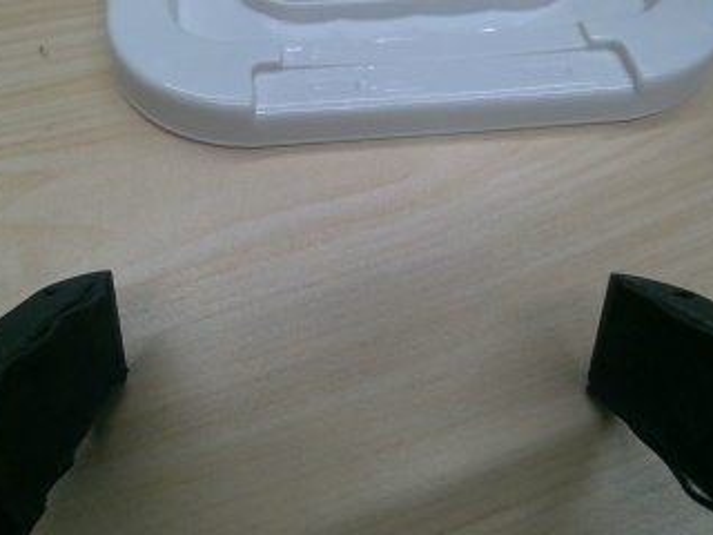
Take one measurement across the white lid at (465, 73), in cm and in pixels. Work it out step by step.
True span: about 14.6 cm
Endpoints: (119, 73), (702, 73)
Span in pixels = 702 - 119 = 583 px
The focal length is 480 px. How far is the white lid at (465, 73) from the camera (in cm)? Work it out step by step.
Depth = focal length * true span / span in pixels = 480 * 14.6 / 583 = 12.0 cm
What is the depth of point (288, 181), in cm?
11.7
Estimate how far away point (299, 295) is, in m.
0.104
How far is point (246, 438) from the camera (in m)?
0.091
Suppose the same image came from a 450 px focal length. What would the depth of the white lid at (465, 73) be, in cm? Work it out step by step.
Depth = focal length * true span / span in pixels = 450 * 14.6 / 583 = 11.3 cm
